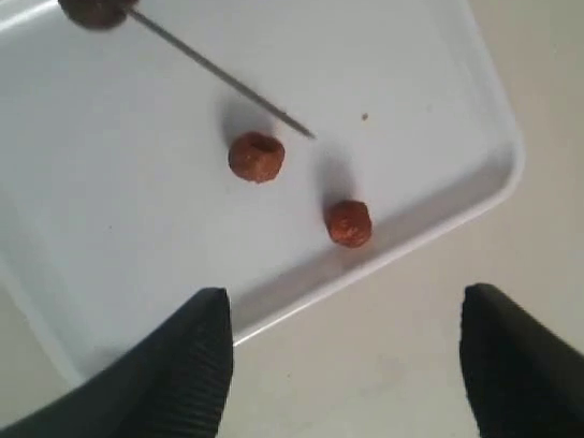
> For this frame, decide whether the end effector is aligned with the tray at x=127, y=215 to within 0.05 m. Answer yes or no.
No.
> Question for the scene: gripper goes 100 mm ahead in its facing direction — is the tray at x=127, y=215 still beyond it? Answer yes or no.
Yes.
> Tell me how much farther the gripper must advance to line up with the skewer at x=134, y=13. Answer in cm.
15.3
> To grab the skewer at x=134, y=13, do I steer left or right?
left
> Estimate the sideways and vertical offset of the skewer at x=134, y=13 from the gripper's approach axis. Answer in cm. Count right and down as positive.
[-9.4, -5.9]
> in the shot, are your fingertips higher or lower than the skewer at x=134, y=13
Lower.
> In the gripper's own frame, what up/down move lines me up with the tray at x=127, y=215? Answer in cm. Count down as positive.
3.2
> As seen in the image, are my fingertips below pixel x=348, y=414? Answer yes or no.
No.
